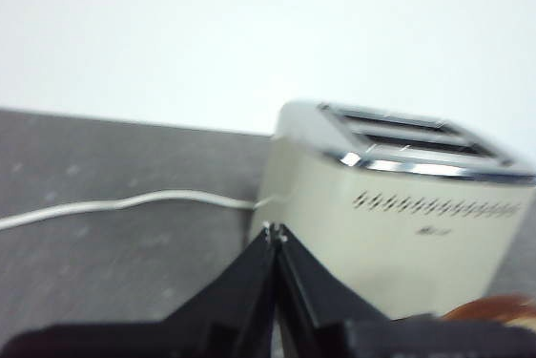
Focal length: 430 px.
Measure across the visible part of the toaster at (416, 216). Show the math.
Actual span ≈ 24.7 cm
Edge pixels: (271, 144), (501, 259)
Span in pixels = √((501 - 271)² + (259 - 144)²) = 257 px
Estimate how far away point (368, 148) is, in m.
0.35
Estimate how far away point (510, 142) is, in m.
1.06
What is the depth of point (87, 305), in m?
0.38
